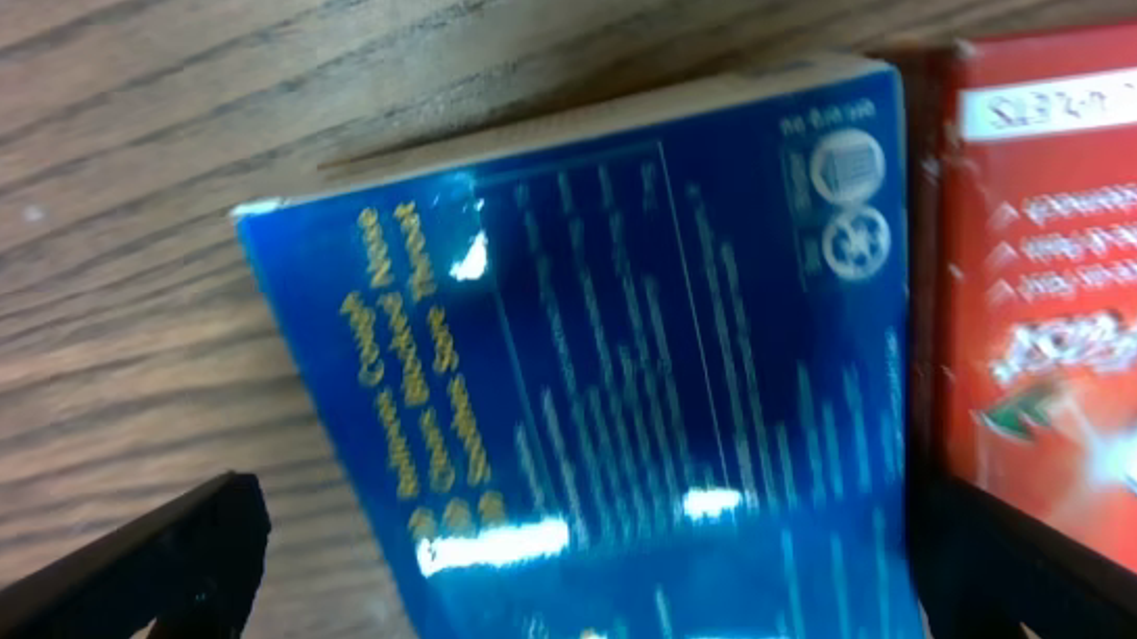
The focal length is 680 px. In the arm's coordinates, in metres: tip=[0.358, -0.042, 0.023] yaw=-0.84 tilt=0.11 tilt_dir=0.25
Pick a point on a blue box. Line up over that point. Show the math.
Blue box: at (591, 308)
Where the gripper would land: (576, 513)
Offset right in the picture ≈ 0.001 m
Offset up in the picture ≈ 0.033 m
Picture right, in the arm's axes = (cos(yaw), sin(yaw)) = (cos(-0.84), sin(-0.84)) = (0.667, -0.745)
Picture up, in the arm's axes = (-sin(yaw), cos(yaw)) = (0.745, 0.667)
Move = offset right * picture right + offset up * picture up = 0.001 * (0.667, -0.745) + 0.033 * (0.745, 0.667) = (0.025, 0.021) m
New position = tip + move = (0.358, -0.042) + (0.025, 0.021) = (0.383, -0.021) m
Length of the move = sqrt(0.025^2 + 0.021^2) = 0.033 m
Lined up to begin with (within 0.02 m)? 0.033 >= 0.02, so no
